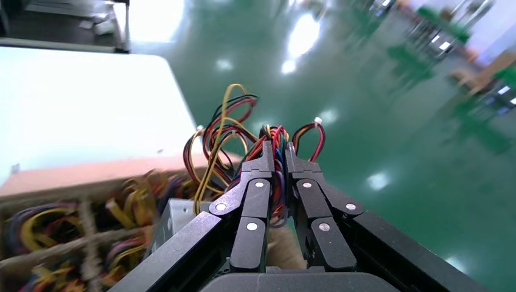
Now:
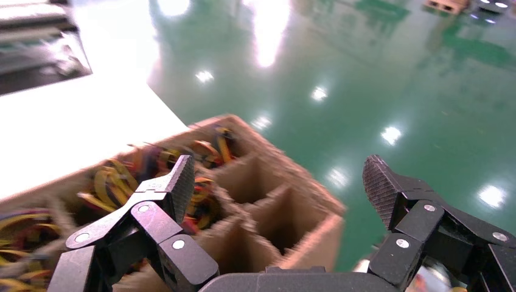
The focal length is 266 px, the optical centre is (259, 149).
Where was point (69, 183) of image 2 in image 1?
[102, 187]
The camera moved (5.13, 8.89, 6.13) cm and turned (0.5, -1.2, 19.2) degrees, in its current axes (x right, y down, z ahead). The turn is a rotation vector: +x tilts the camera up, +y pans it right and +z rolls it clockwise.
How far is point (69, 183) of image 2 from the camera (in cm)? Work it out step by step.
Same point in image 1: (102, 187)
Lens distortion: small
Without the rotation = (102, 187) rotated by (-0.5, 1.2, -19.2) degrees = (130, 237)
Parallax in x = 130 - 69 = 61 px
Pixels from centre = 130 - 259 = -129 px
Depth = (focal length · move right - pixels from centre · move ahead) / parallax = (266 · 5.13 - (-129) · 6.13) / 61 = (1364.58 - (-790.77)) / 61 = 2155.35 / 61 = 35.3 cm
